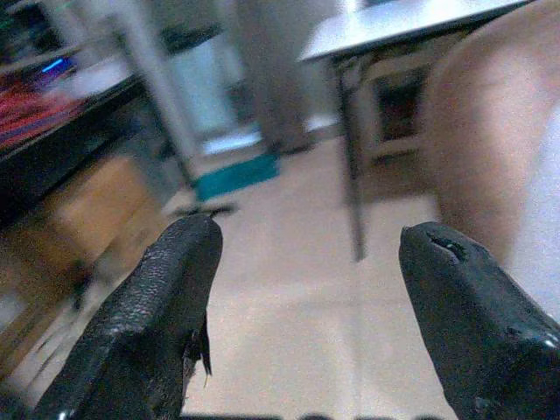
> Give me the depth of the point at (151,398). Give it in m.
0.063 m
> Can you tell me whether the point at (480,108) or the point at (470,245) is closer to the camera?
the point at (470,245)
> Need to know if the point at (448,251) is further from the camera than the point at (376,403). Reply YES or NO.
NO
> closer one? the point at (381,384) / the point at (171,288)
the point at (171,288)
